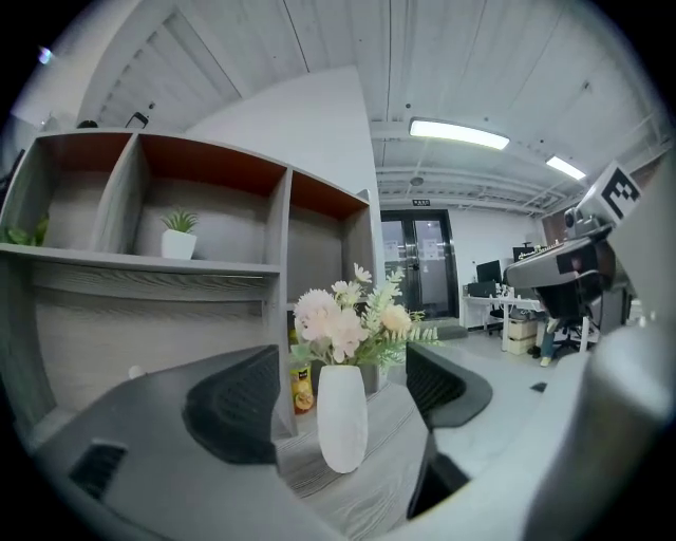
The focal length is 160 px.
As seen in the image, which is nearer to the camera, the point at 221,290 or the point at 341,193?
the point at 221,290

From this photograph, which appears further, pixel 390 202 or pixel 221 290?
pixel 390 202

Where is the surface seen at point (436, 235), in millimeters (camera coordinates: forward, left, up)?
(3117, -2104, 752)

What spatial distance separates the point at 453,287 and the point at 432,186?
212.2 cm

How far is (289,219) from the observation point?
1.390ft

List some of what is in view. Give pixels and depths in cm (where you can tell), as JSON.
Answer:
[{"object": "vase", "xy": [343, 417]}, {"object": "yellow carton", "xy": [303, 390], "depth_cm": 31.9}]

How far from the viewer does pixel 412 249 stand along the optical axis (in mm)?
3152

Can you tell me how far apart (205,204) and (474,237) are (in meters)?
4.325

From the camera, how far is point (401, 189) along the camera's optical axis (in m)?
2.838

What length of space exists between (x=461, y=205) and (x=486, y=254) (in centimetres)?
124.5

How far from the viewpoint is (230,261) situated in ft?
1.045

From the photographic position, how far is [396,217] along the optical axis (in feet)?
10.735

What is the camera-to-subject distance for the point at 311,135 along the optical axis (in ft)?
2.134

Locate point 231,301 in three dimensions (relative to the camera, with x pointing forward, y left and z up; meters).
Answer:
(0.300, 0.231, -0.069)

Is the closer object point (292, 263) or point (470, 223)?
point (292, 263)

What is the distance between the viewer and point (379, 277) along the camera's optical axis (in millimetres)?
553

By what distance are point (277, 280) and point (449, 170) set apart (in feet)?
9.936

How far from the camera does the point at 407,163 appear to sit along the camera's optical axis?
2.047 meters
